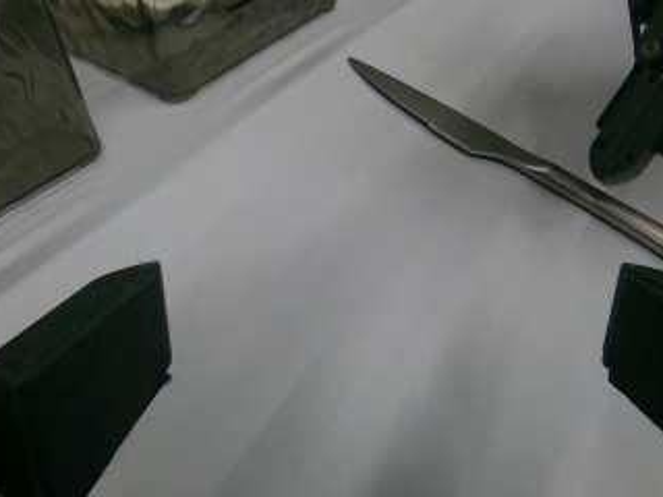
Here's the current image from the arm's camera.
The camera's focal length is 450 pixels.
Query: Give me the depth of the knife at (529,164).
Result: Approximately 205 millimetres
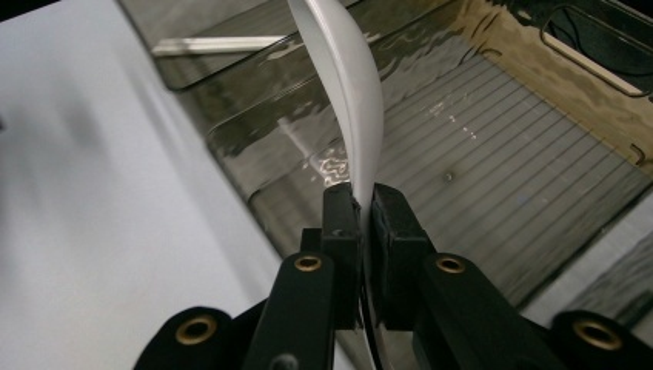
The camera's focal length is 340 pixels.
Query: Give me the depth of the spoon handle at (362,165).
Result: Approximately 93 millimetres
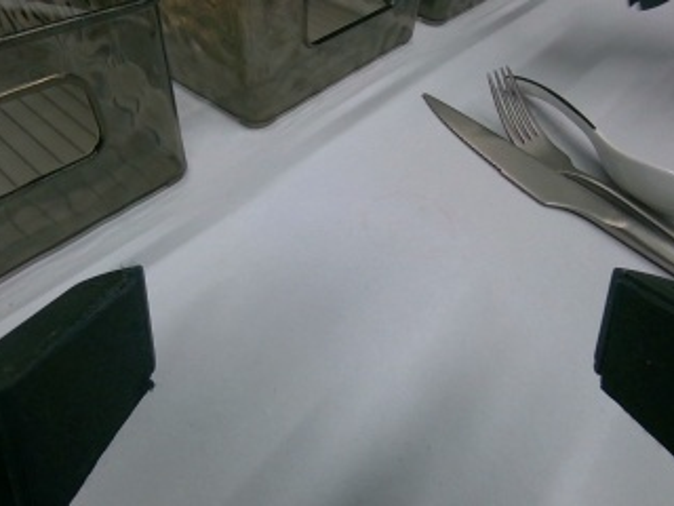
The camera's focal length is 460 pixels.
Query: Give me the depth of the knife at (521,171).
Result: Approximately 226 millimetres
